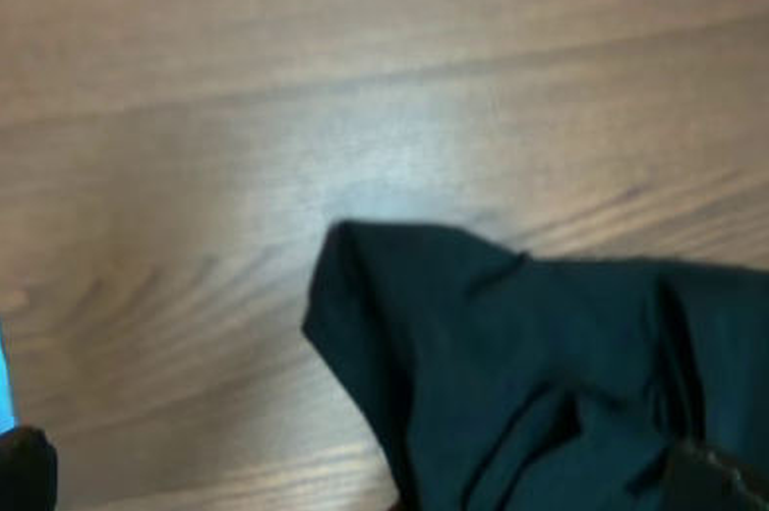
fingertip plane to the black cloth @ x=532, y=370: 23 cm
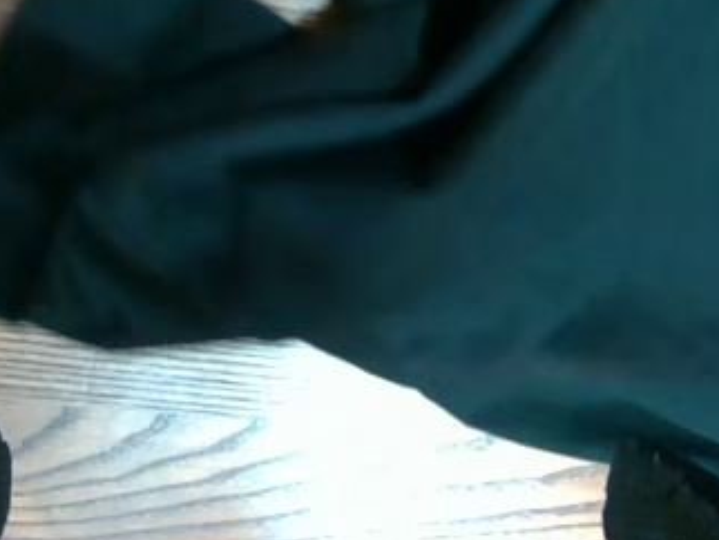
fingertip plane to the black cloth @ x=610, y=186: 12 cm
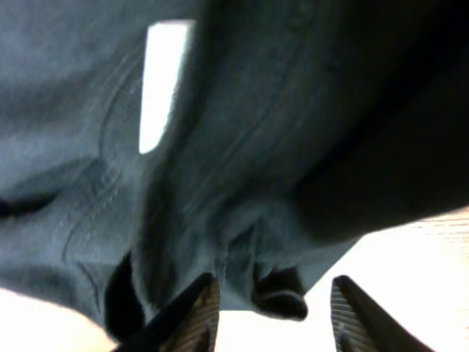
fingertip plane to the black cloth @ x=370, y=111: 4 cm
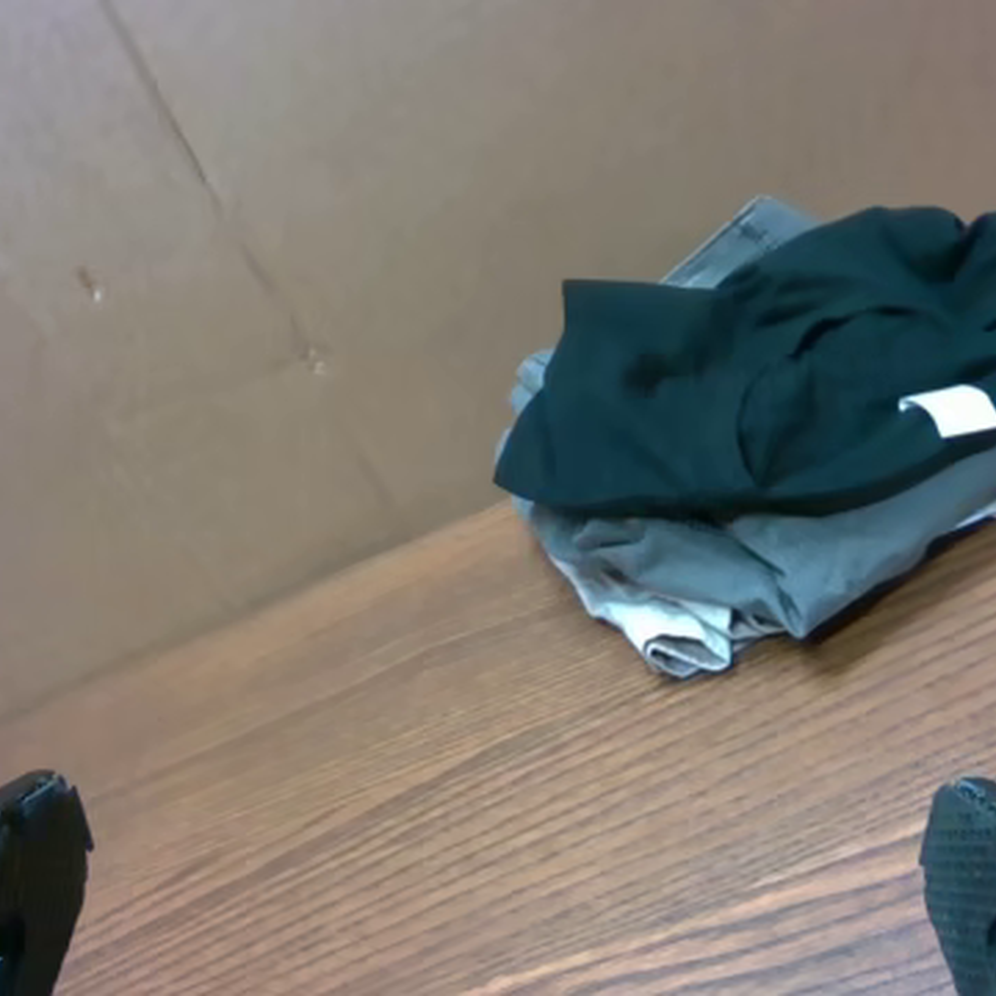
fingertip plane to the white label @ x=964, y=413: 27 cm
